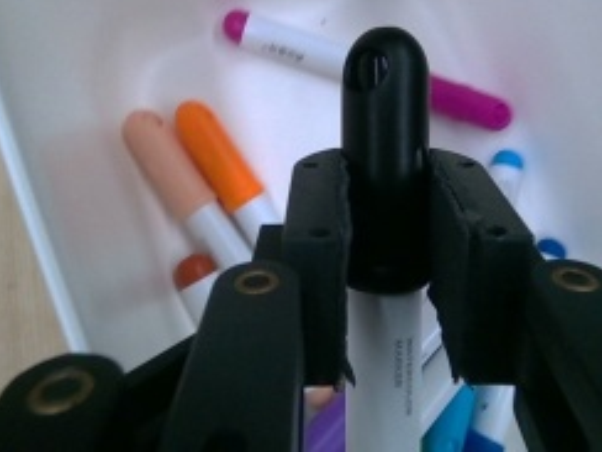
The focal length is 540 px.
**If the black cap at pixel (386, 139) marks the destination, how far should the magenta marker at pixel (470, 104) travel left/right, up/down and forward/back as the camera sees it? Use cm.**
5 to the left, then 2 down, then 15 back

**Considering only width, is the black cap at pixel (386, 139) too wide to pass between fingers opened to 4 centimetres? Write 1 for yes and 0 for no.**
0

